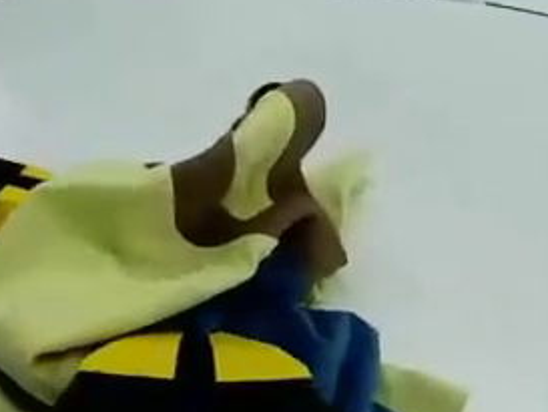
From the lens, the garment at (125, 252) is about 114 millimetres away.
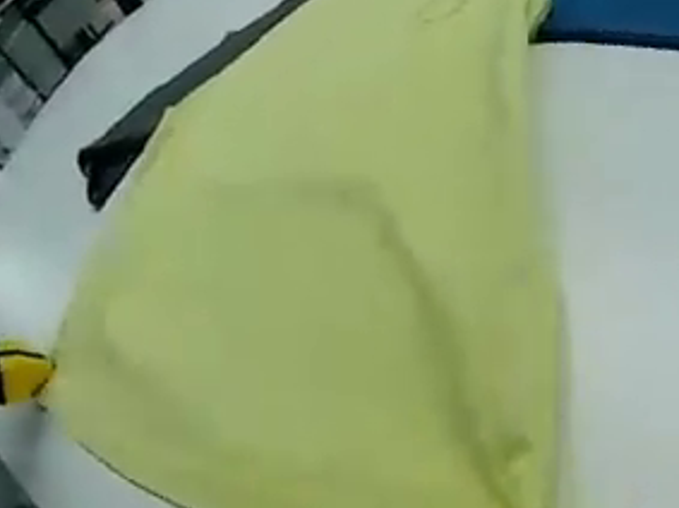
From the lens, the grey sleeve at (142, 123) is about 460 millimetres away.
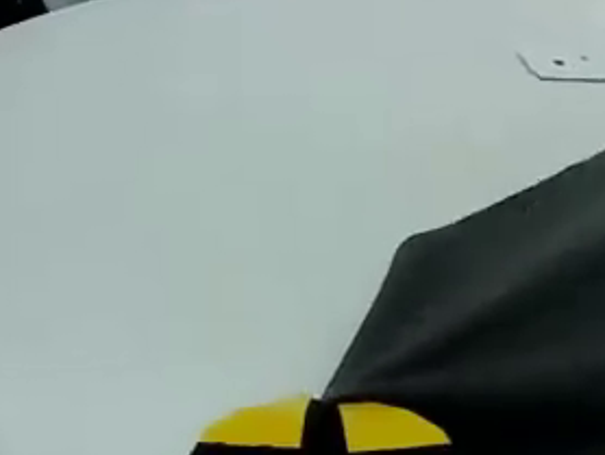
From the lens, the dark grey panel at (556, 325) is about 146 millimetres away.
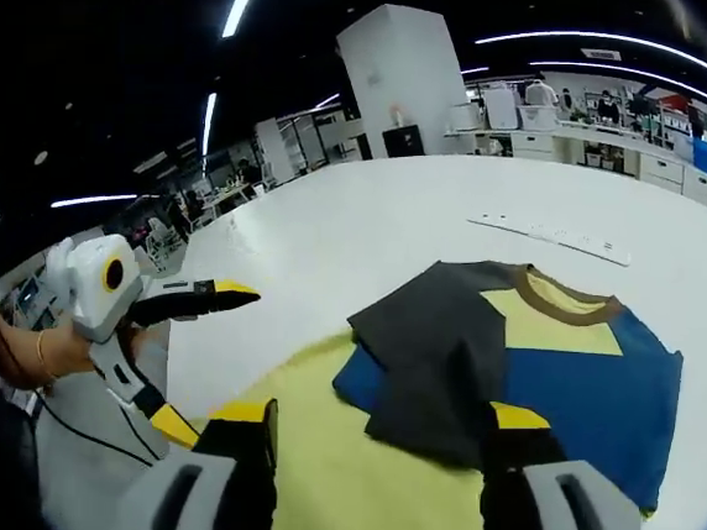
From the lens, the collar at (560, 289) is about 223 millimetres away.
